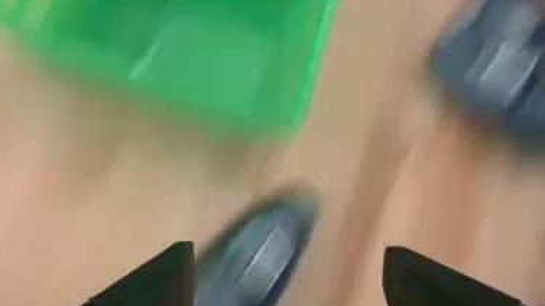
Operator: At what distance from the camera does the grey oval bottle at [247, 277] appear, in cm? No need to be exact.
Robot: 22 centimeters
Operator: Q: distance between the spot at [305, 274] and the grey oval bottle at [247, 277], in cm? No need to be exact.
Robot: 4 centimeters
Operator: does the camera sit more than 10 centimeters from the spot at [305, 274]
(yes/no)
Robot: Yes
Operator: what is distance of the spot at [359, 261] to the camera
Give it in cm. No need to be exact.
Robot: 26 centimeters
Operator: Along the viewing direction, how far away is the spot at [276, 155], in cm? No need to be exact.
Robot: 26 centimeters
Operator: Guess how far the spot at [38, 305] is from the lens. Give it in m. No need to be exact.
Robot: 0.21 meters
